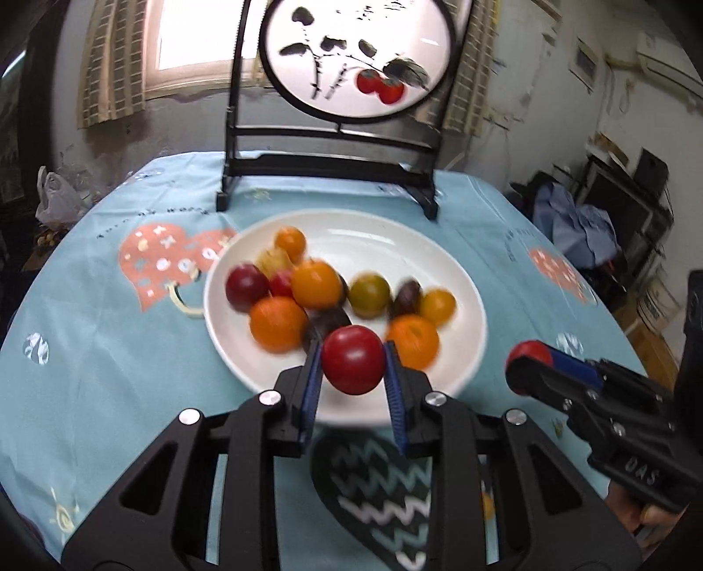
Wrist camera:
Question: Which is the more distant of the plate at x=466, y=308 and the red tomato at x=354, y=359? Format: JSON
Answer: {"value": "plate"}

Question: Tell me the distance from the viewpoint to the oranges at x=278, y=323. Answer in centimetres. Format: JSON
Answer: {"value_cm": 18.6}

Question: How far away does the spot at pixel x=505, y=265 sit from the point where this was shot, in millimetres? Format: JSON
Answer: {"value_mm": 356}

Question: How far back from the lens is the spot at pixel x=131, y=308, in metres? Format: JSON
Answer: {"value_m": 0.193}

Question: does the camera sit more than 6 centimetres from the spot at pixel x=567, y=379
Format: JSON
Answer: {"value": true}

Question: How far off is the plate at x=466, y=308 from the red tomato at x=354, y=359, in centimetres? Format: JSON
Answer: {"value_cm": 18.3}

